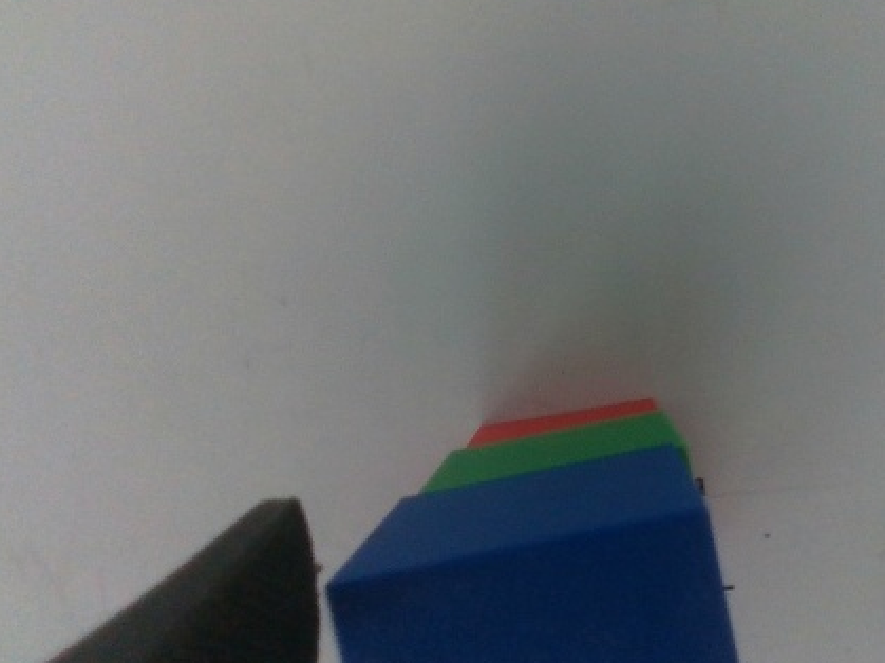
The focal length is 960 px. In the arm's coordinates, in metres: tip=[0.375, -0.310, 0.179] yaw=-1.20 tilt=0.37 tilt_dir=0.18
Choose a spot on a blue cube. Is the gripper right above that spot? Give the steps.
Blue cube: at (533, 590)
Going straight down, the gripper lands at: (566, 432)
Gap right in the image ≈ -0.010 m
Gap up in the image ≈ -0.015 m
Image right, in the arm's axes = (cos(yaw), sin(yaw)) = (cos(-1.20), sin(-1.20)) = (0.362, -0.932)
Image up, in the arm's axes = (-sin(yaw), cos(yaw)) = (0.932, 0.362)
Move = gap right * image right + gap up * image up = -0.010 * (0.362, -0.932) + (-0.015) * (0.932, 0.362) = (-0.018, 0.004) m
New position = tip + move = (0.375, -0.310) + (-0.018, 0.004) = (0.357, -0.306) m
Length of the move = sqrt((-0.018)^2 + 0.004^2) = 0.018 m
Lined up (within 0.02 m)? 0.018 < 0.02, so yes
